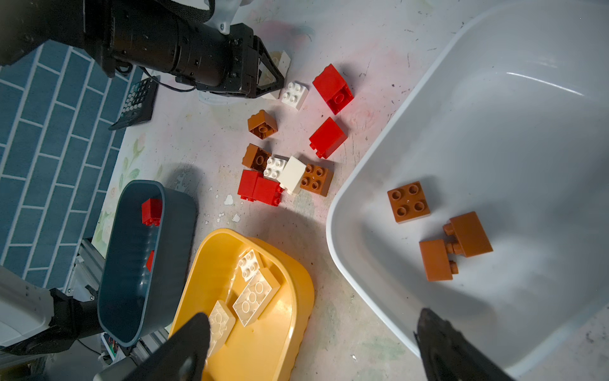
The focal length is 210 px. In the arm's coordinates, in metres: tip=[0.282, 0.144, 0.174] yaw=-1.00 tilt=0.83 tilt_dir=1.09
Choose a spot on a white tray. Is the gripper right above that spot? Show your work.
White tray: pixel (498, 131)
Spot straight below the gripper: (363, 288)
Offset right in the picture ≈ 0.121 m
Offset up in the picture ≈ 0.131 m
Picture right, in the arm's axes = (cos(yaw), sin(yaw)) = (cos(-1.00), sin(-1.00)) = (0.540, -0.841)
Picture up, in the arm's axes = (-sin(yaw), cos(yaw)) = (0.841, 0.540)
Move = offset right · picture right + offset up · picture up = 0.121 · (0.540, -0.841) + 0.131 · (0.841, 0.540) = (0.176, -0.031) m
New position = tip + move = (0.282, 0.144) + (0.176, -0.031) = (0.458, 0.113) m
Distance to move = √(0.176² + (-0.031)²) = 0.179 m
Lined up (within 0.02 m)? 0.179 ≥ 0.02, so no
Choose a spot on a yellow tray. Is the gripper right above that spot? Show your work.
Yellow tray: pixel (257, 355)
Spot straight below the gripper: (363, 288)
Offset right in the picture ≈ -0.166 m
Offset up in the picture ≈ -0.100 m
Picture right, in the arm's axes = (cos(yaw), sin(yaw)) = (cos(-1.00), sin(-1.00)) = (0.540, -0.841)
Picture up, in the arm's axes = (-sin(yaw), cos(yaw)) = (0.841, 0.540)
Move = offset right · picture right + offset up · picture up = -0.166 · (0.540, -0.841) + (-0.100) · (0.841, 0.540) = (-0.174, 0.086) m
New position = tip + move = (0.282, 0.144) + (-0.174, 0.086) = (0.108, 0.230) m
Distance to move = √((-0.174)² + 0.086²) = 0.194 m
Lined up (within 0.02 m)? 0.194 ≥ 0.02, so no
